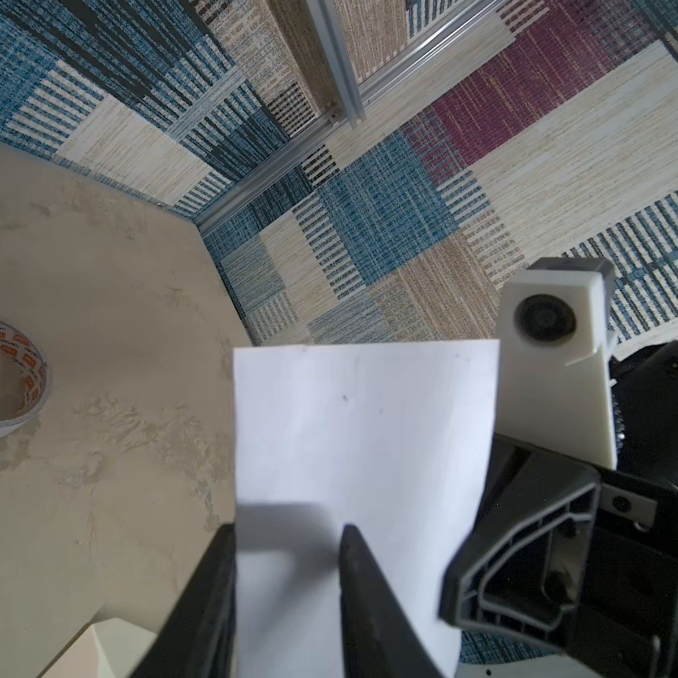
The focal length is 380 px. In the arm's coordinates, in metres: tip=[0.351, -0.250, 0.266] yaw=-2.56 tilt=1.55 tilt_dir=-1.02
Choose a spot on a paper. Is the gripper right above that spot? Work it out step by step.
Paper: at (361, 423)
Where the gripper would land: (285, 546)
Error right in the picture ≈ -0.011 m (measured parallel to the ground, though from here the point appears right of the landing spot)
Error up in the picture ≈ 0.011 m
Picture right, in the arm's axes = (cos(yaw), sin(yaw)) = (cos(-2.56), sin(-2.56)) = (-0.836, -0.549)
Picture up, in the arm's axes = (-sin(yaw), cos(yaw)) = (0.549, -0.836)
Move = error right × picture right + error up × picture up = -0.011 × (-0.836, -0.549) + 0.011 × (0.549, -0.836) = (0.015, -0.003) m
Target = tip + move = (0.351, -0.250) + (0.015, -0.003) = (0.366, -0.253) m
Length of the move = √(0.015² + (-0.003)²) = 0.015 m
Lined up (within 0.02 m)? 0.015 < 0.02, so yes
